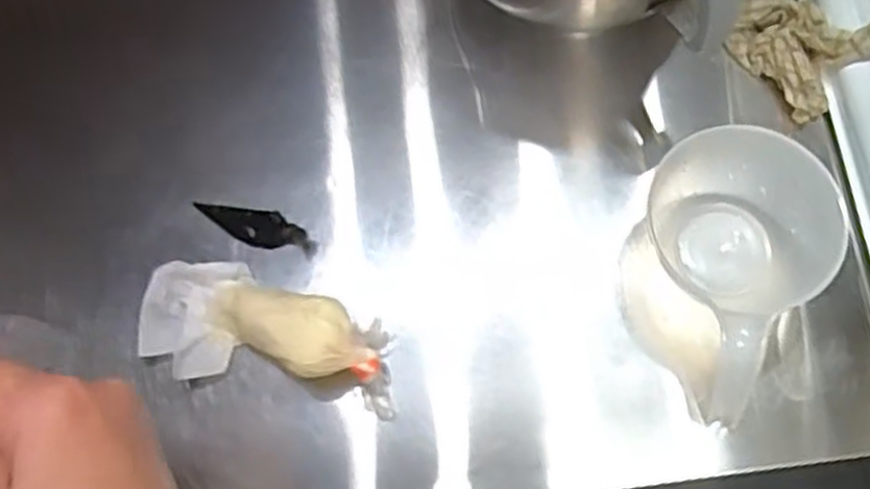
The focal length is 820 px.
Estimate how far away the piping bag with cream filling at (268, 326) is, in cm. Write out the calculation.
Edges: (139, 310), (386, 354)
True size ≈ 16.2 cm
Size in pixels = √((386 - 139)² + (354 - 310)²) = 251 px
Depth = focal length × true size / size in pixels = 820 × 16.2 / 251 = 52.9 cm
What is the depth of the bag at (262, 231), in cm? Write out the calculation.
Edges: (193, 203), (315, 249)
True size ≈ 9.2 cm
Size in pixels = √((315 - 193)² + (249 - 203)²) = 130 px
Depth = focal length × true size / size in pixels = 820 × 9.2 / 130 = 58.0 cm
